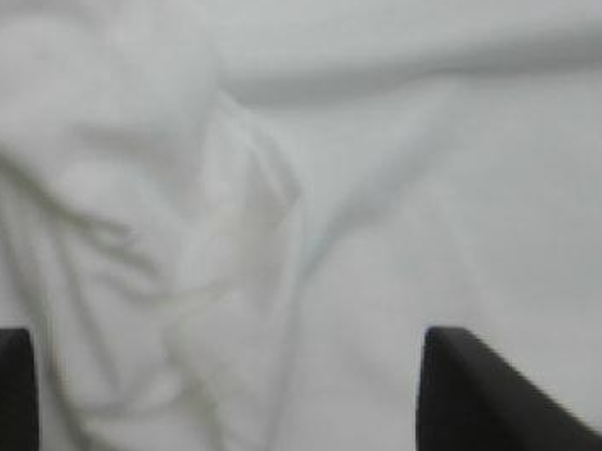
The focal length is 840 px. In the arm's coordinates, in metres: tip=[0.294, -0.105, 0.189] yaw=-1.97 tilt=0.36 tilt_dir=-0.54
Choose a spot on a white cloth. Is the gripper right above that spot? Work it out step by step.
White cloth: pixel (229, 94)
Going straight down, the gripper lands at: (210, 278)
Offset right in the image ≈ 0.007 m
Offset up in the image ≈ 0.052 m
Image right, in the arm's axes = (cos(yaw), sin(yaw)) = (cos(-1.97), sin(-1.97)) = (-0.389, -0.921)
Image up, in the arm's axes = (-sin(yaw), cos(yaw)) = (0.921, -0.389)
Move = offset right × image right + offset up × image up = 0.007 × (-0.389, -0.921) + 0.052 × (0.921, -0.389) = (0.045, -0.027) m
Goal = tip + move = (0.294, -0.105) + (0.045, -0.027) = (0.339, -0.132) m
Length of the move = √(0.045² + (-0.027)²) = 0.052 m
Lined up (within 0.02 m)? 0.052 ≥ 0.02, so no
